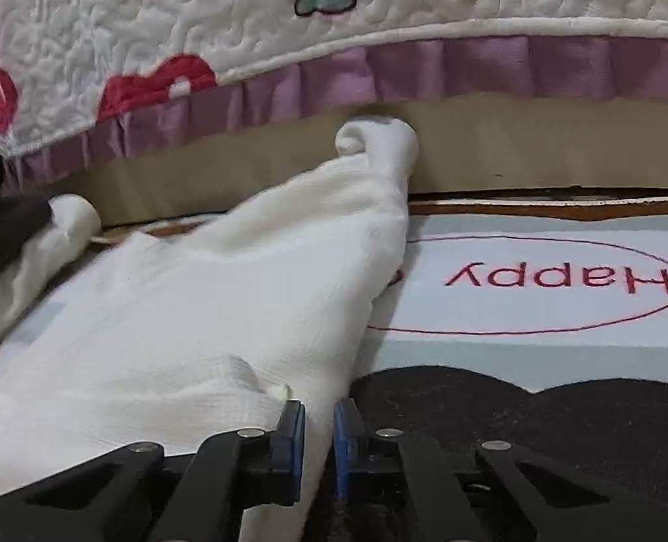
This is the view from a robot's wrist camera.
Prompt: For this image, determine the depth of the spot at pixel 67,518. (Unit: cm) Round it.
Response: ~6 centimetres

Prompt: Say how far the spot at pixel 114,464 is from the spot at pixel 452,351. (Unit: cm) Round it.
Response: ~20 centimetres

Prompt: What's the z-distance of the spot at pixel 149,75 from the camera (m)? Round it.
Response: ~0.42 metres

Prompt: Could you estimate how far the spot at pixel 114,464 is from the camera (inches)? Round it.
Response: ~3 inches

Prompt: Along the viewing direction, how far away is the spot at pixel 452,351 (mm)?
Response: ~253 millimetres

